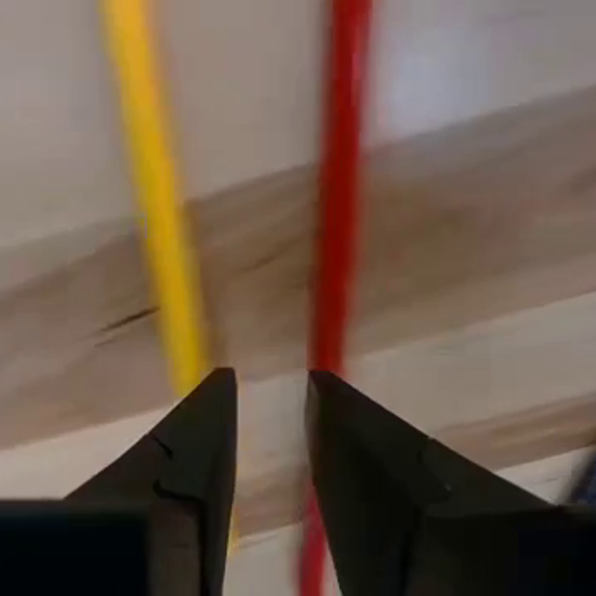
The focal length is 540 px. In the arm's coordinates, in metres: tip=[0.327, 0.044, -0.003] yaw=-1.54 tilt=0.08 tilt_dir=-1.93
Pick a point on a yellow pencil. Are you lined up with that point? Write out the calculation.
Yellow pencil: at (173, 267)
Spot straight below the gripper: (273, 372)
Gap right in the picture ≈ -0.020 m
Gap up in the picture ≈ 0.026 m
Picture right, in the arm's axes = (cos(yaw), sin(yaw)) = (cos(-1.54), sin(-1.54)) = (0.031, -1.000)
Picture up, in the arm's axes = (-sin(yaw), cos(yaw)) = (1.000, 0.031)
Move = gap right × picture right + gap up × picture up = -0.020 × (0.031, -1.000) + 0.026 × (1.000, 0.031) = (0.025, 0.021) m
Target = tip + move = (0.327, 0.044) + (0.025, 0.021) = (0.352, 0.065) m
Length of the move = √(0.025² + 0.021²) = 0.033 m
Lined up (within 0.02 m)? 0.033 ≥ 0.02, so no
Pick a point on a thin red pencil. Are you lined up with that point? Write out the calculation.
Thin red pencil: at (328, 270)
Spot straight below the gripper: (273, 372)
Gap right in the picture ≈ 0.011 m
Gap up in the picture ≈ 0.024 m
Picture right, in the arm's axes = (cos(yaw), sin(yaw)) = (cos(-1.54), sin(-1.54)) = (0.031, -1.000)
Picture up, in the arm's axes = (-sin(yaw), cos(yaw)) = (1.000, 0.031)
Move = gap right × picture right + gap up × picture up = 0.011 × (0.031, -1.000) + 0.024 × (1.000, 0.031) = (0.024, -0.010) m
Target = tip + move = (0.327, 0.044) + (0.024, -0.010) = (0.351, 0.034) m
Length of the move = √(0.024² + (-0.010)²) = 0.026 m
Lined up (within 0.02 m)? 0.026 ≥ 0.02, so no
